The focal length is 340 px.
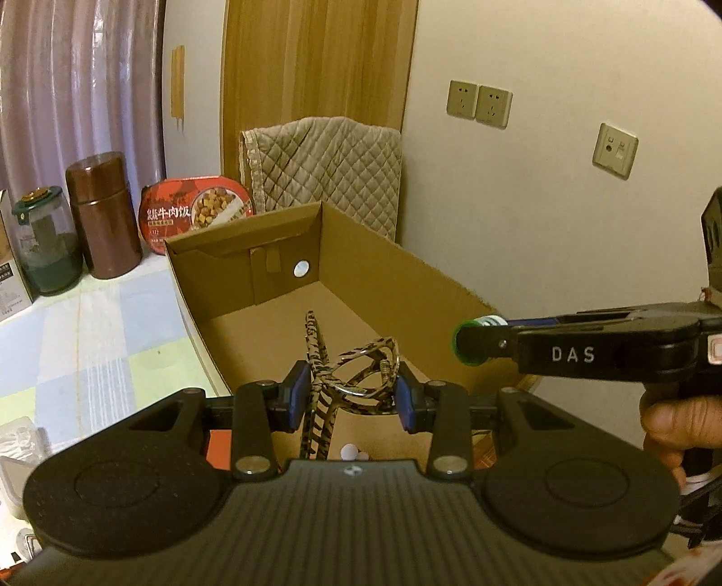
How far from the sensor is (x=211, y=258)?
369mm

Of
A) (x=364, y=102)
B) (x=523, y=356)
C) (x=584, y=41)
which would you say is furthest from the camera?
(x=364, y=102)

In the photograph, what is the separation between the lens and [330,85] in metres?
0.657

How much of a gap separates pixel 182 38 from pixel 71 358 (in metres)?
0.875

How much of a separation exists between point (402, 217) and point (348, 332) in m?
0.629

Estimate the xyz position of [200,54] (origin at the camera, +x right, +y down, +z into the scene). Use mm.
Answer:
(-352, -535, 580)

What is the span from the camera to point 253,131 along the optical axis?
0.576m

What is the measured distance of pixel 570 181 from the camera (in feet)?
1.863

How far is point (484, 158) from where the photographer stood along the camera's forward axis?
2.339 ft

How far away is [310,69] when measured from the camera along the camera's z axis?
60.6 centimetres

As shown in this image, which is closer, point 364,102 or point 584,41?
point 584,41

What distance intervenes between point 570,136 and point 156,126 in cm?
138.1

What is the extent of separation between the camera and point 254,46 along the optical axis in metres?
0.507

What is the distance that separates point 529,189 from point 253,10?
68.3cm

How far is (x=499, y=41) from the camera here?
1.816ft

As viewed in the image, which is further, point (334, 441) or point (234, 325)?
point (234, 325)

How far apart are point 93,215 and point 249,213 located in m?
0.267

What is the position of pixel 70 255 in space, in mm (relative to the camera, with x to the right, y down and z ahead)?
(-468, -53, 412)

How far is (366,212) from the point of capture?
2.703 ft

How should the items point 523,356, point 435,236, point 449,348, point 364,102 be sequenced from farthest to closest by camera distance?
point 435,236, point 364,102, point 449,348, point 523,356

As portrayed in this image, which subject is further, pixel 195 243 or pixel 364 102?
pixel 364 102

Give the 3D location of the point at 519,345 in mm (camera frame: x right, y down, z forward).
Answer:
(76, 27, 140)

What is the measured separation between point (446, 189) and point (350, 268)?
1.711ft
